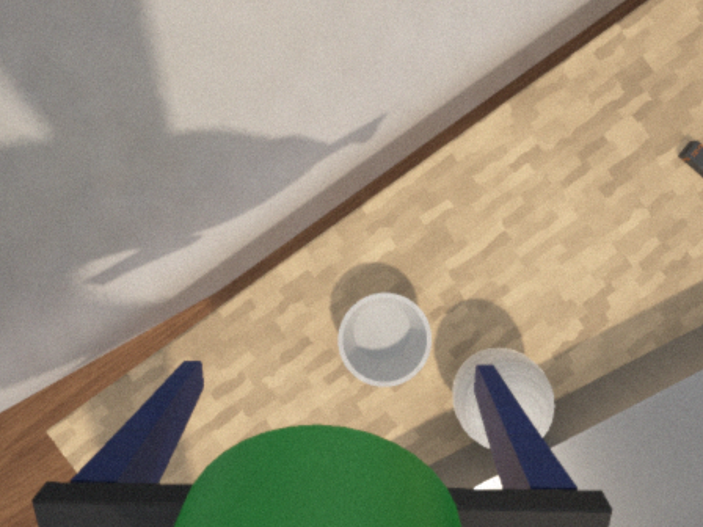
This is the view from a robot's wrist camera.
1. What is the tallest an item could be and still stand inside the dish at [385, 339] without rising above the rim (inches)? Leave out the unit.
1
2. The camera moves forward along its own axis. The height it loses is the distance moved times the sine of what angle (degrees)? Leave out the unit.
85
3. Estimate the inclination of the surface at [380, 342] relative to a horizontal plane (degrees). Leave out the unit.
0
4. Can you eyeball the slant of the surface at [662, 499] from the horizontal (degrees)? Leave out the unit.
0
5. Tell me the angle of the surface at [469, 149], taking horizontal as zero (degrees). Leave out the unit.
0
